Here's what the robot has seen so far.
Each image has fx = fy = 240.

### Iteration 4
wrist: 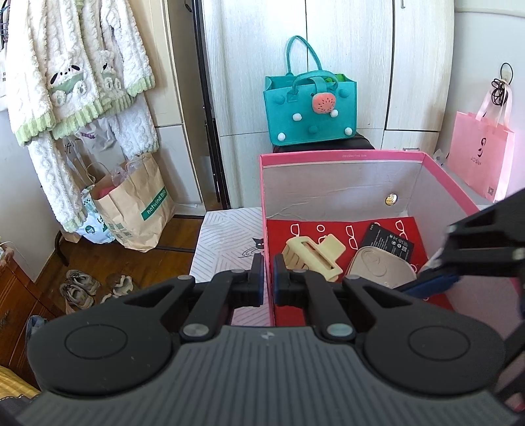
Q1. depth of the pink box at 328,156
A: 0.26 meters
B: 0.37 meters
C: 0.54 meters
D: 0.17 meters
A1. A

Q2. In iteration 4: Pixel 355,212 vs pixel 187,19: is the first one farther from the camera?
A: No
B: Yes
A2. A


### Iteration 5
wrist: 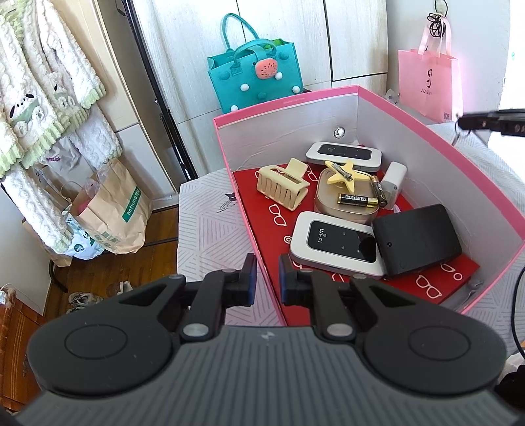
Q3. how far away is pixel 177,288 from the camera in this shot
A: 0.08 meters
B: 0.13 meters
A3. A

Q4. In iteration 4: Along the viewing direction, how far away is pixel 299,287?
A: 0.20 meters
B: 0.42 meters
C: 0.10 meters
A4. C

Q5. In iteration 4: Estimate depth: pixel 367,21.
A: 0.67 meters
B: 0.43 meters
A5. A

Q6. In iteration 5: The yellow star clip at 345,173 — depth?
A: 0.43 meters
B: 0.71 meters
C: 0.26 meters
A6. C

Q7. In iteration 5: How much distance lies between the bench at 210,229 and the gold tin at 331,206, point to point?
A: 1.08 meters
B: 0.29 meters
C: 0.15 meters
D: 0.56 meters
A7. C

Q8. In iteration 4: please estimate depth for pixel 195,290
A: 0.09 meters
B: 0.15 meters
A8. A

